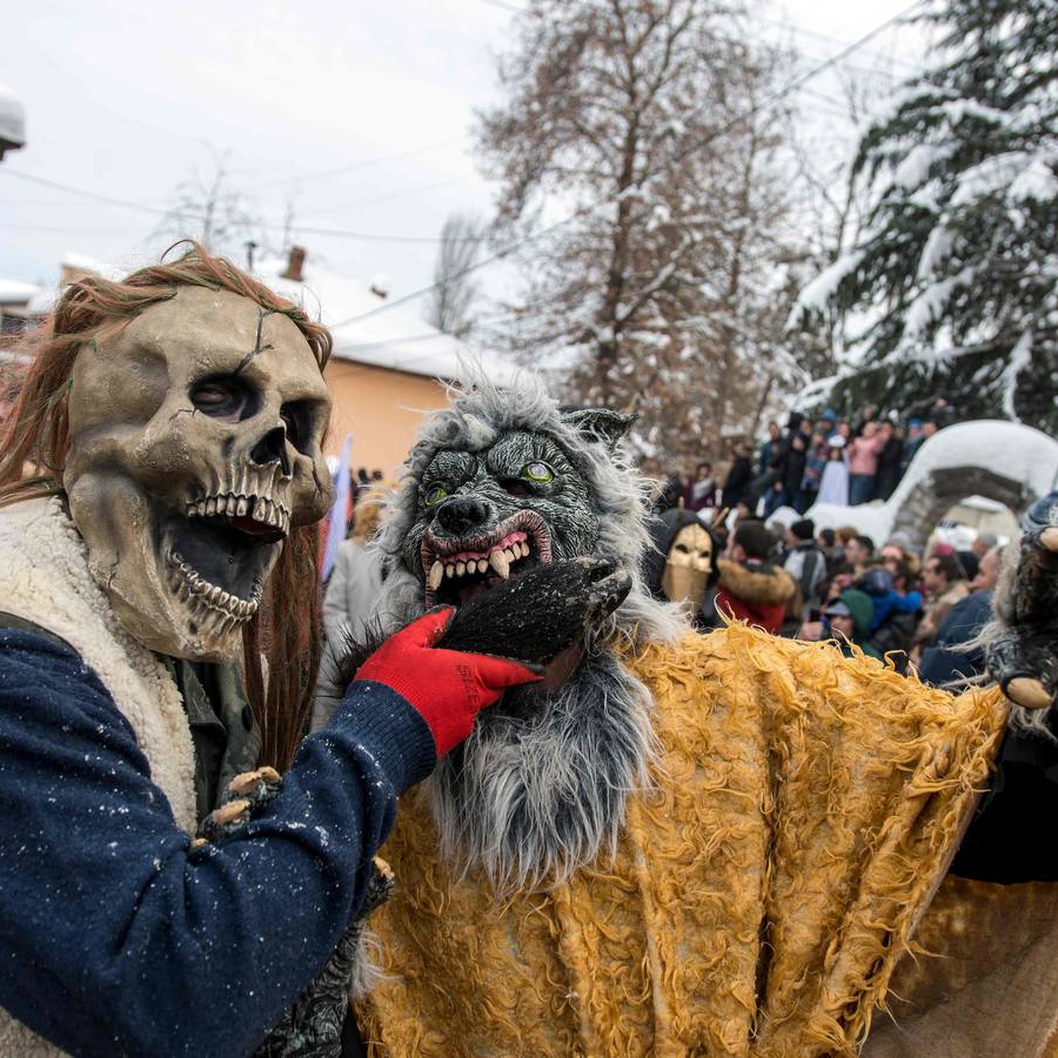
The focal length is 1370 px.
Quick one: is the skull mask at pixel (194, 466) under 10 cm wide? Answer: no
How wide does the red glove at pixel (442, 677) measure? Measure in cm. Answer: Maybe 12 cm.
